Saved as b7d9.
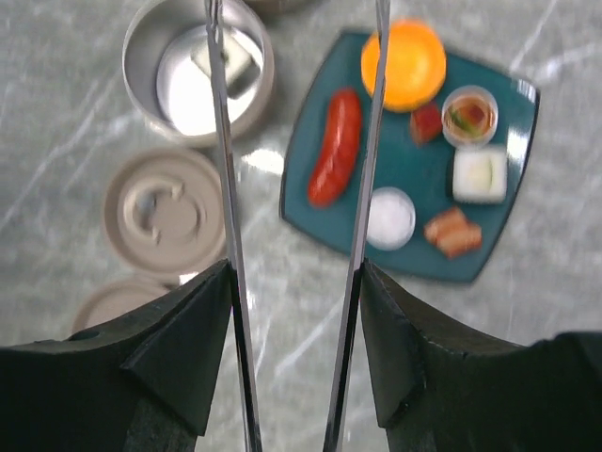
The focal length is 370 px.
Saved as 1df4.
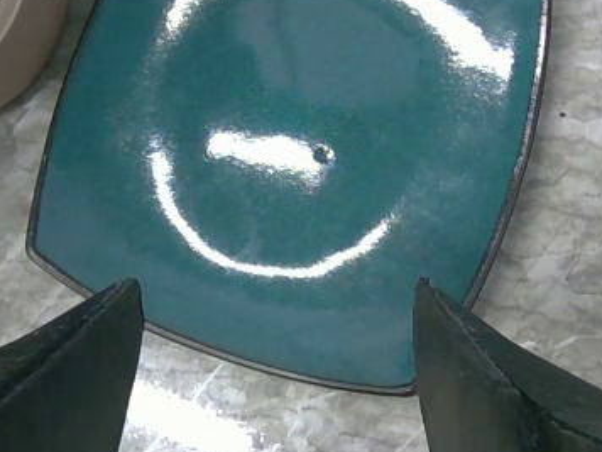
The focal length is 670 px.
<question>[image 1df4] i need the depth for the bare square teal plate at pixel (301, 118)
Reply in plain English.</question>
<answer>Around 10 inches.</answer>
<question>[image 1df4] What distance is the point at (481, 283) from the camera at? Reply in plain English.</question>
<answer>9 inches from the camera.</answer>
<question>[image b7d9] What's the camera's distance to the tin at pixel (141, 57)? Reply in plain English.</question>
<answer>Roughly 12 inches from the viewpoint.</answer>
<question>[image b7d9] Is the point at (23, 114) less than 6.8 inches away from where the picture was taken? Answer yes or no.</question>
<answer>no</answer>
